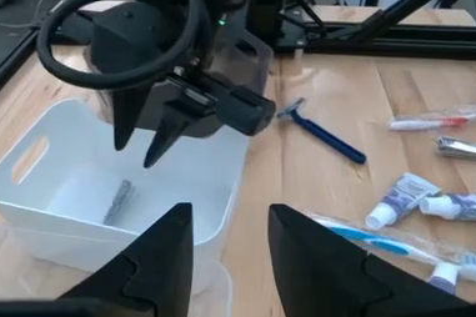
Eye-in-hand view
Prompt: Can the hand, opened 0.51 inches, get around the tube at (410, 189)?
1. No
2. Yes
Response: 1

